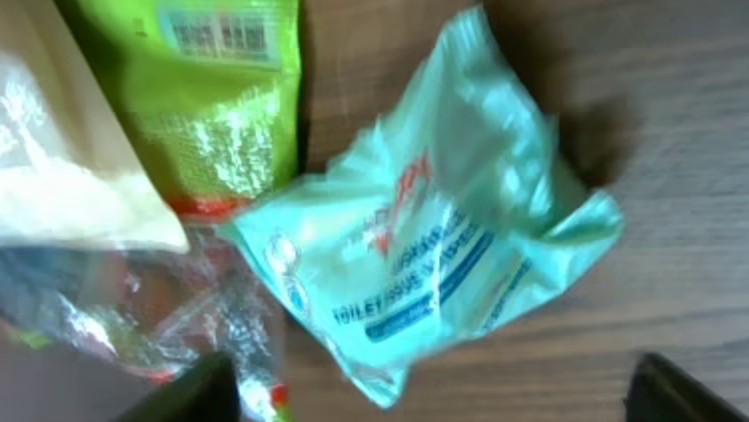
Q: A hand sweeping in sideways from the right side of the frame would come level with which one first, the green packet seen at 184,35 or the teal wipes packet seen at 410,245? Return JSON.
A: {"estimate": "the teal wipes packet"}
Q: Which edge should a side-to-side scan start from, left or right, if the green packet seen at 184,35 is meant to come after the teal wipes packet seen at 410,245? Return JSON.
A: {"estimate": "right"}
